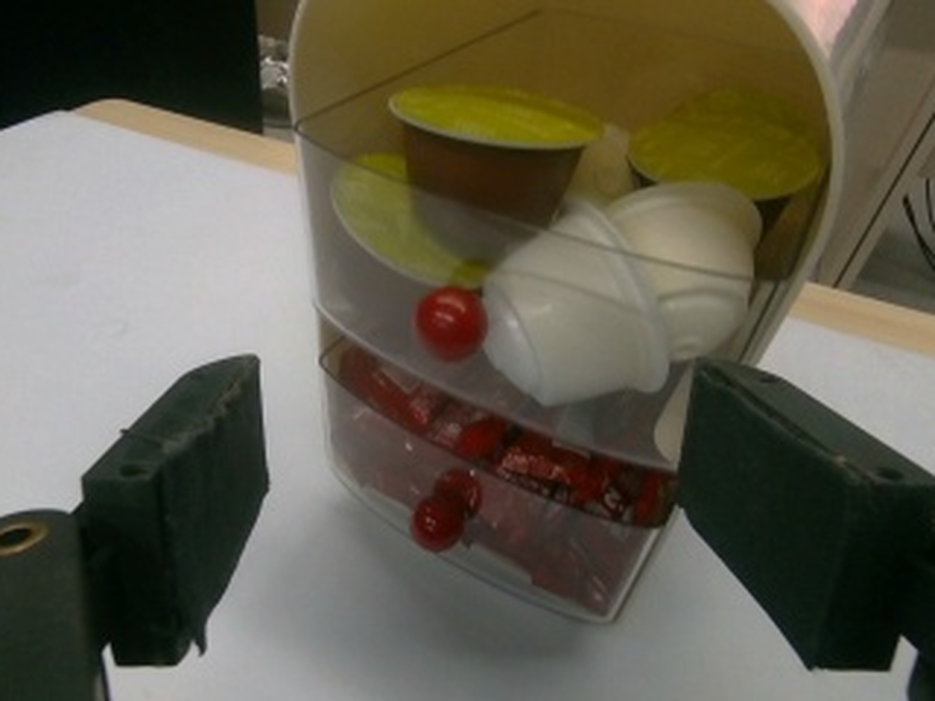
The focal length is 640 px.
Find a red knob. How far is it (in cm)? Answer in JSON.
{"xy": [451, 322], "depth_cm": 14.1}
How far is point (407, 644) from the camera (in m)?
0.227
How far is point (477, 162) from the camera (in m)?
0.150
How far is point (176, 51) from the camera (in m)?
1.073
